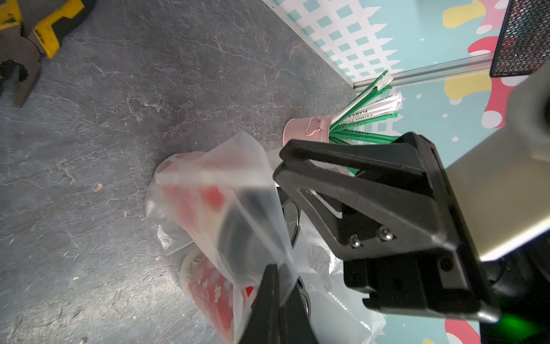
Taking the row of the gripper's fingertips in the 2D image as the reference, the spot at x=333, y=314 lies below it.
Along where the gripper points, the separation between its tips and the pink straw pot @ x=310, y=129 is 12 in.
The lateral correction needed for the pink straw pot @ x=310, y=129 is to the right.
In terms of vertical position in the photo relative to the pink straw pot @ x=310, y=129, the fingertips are further down.
